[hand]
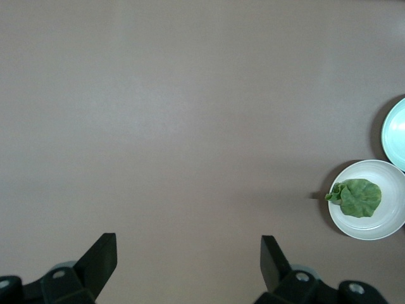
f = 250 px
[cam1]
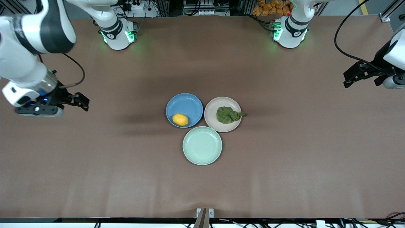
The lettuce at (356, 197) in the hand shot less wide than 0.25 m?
Yes
